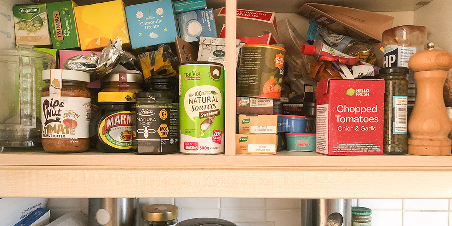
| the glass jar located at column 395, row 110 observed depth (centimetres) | 49.2 |
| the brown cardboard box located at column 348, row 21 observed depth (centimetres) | 62.2 |
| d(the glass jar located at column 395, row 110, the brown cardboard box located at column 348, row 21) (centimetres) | 20.2 |
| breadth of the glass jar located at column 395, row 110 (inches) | 1.2 |
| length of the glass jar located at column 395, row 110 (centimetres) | 11.9 |
